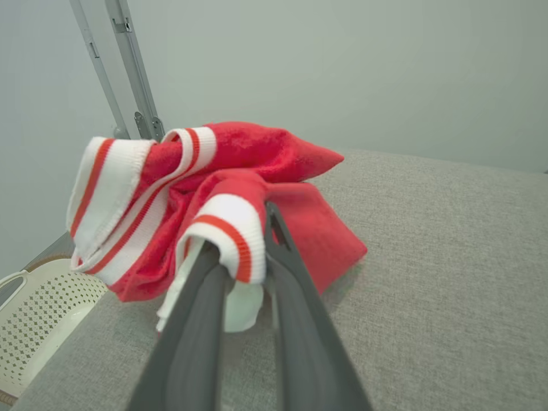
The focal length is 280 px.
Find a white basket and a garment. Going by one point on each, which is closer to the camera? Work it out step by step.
White basket: at (8, 344), depth ≈ 49.9 cm
Garment: at (173, 194), depth ≈ 14.0 cm
Compare the depths: 14.0 < 49.9
Answer: garment
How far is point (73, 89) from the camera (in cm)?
65.6
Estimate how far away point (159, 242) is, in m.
0.140
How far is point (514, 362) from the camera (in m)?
0.146
